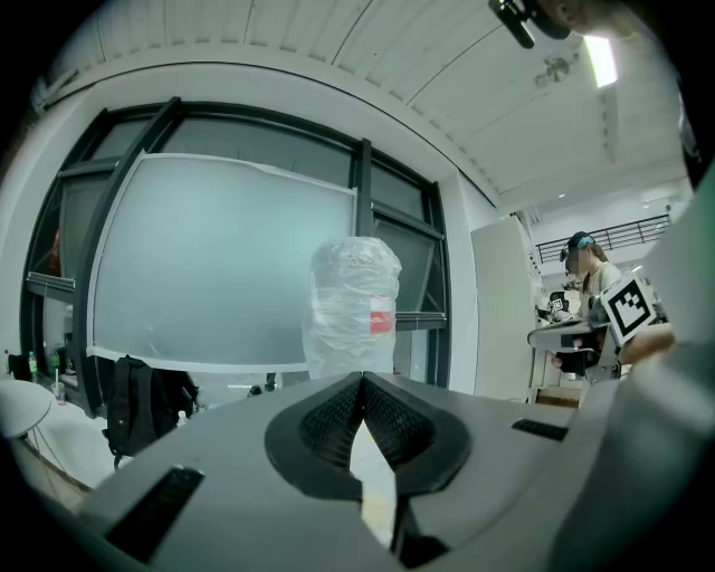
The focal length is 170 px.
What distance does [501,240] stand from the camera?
1065mm

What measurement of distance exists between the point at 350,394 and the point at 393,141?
1792 millimetres

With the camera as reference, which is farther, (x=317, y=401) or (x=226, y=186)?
(x=226, y=186)

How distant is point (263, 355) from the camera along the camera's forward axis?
2.581ft

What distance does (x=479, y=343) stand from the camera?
1140mm

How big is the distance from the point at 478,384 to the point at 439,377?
0.375m

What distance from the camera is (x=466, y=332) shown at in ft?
4.110

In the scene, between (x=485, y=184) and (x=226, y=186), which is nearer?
(x=226, y=186)

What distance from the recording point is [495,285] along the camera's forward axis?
109.3 cm

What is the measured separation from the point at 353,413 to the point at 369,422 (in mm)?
15

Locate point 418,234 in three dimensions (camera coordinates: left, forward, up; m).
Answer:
(-0.530, 1.457, 0.486)

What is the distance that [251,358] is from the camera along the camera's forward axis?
75.7 cm

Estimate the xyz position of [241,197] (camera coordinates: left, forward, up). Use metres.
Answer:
(0.684, 0.790, 0.521)

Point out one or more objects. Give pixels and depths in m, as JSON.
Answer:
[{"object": "bottle", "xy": [352, 302], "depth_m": 0.402}]

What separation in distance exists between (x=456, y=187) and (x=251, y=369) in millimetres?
2247

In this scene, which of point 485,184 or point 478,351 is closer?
point 478,351

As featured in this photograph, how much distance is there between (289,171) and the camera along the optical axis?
0.944 metres

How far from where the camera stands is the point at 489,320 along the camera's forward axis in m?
1.101
